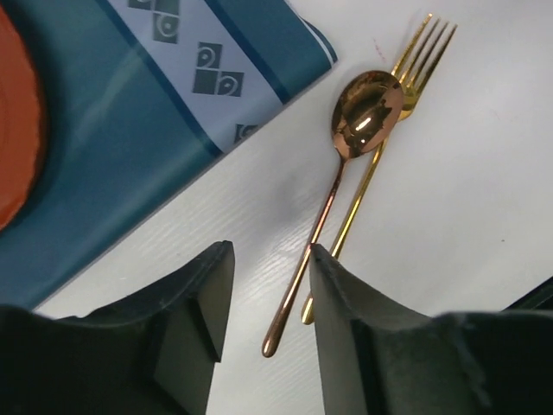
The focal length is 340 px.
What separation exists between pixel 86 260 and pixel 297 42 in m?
0.185

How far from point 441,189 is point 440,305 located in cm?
8.9

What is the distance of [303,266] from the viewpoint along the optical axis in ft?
0.780

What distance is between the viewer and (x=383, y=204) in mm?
231

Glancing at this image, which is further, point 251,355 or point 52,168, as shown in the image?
point 251,355

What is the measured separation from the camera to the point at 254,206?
0.744ft

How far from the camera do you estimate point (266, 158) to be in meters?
0.220

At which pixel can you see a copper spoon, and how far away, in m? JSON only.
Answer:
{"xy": [367, 117], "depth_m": 0.194}

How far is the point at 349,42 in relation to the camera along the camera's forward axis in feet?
0.677

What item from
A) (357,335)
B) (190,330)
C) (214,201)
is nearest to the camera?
(357,335)

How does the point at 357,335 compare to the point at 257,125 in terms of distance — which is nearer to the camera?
the point at 357,335

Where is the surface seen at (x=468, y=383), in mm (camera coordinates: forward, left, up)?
(30, -17, -15)

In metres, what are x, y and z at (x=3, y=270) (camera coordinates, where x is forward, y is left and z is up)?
(0.216, 0.179, -0.038)

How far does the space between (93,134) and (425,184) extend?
21.6 cm

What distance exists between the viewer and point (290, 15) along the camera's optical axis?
18.8 cm

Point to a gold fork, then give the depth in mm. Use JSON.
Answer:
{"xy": [425, 52], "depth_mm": 209}

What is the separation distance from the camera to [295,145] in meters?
0.219

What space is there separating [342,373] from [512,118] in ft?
0.767

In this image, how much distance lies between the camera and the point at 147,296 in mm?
85
